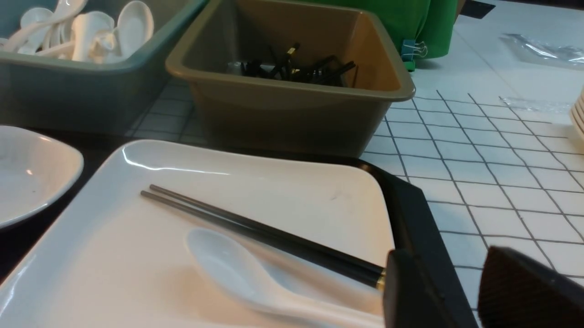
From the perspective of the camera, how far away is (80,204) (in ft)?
1.018

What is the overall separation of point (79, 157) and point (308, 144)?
0.204 metres

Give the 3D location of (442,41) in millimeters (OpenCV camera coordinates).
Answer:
(231, -212, 677)

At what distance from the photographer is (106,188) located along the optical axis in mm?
331

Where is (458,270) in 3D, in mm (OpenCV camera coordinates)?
(120, 75, 316)

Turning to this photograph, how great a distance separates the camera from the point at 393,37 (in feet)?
2.171

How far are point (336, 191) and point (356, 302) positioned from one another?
0.372ft

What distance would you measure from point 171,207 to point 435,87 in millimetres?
443

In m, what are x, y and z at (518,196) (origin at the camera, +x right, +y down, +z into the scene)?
(0.213, 0.024, 0.406)

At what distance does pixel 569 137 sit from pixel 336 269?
0.400 metres

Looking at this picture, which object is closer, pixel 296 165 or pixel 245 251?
pixel 245 251

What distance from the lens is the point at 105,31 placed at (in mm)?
446

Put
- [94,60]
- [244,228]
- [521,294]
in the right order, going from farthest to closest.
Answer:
[94,60]
[244,228]
[521,294]

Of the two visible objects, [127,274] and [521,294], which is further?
[127,274]

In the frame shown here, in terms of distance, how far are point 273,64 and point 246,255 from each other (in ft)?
1.263

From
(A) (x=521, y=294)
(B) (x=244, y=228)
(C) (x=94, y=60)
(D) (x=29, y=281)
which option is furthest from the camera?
(C) (x=94, y=60)

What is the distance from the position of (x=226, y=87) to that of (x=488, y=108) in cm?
38.6

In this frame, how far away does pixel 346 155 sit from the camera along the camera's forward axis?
42.7 cm

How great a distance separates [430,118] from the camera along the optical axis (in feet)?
1.736

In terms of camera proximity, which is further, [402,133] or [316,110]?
[402,133]

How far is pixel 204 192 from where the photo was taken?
352 mm

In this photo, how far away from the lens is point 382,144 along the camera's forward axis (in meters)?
0.466

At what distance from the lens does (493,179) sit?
16.75 inches
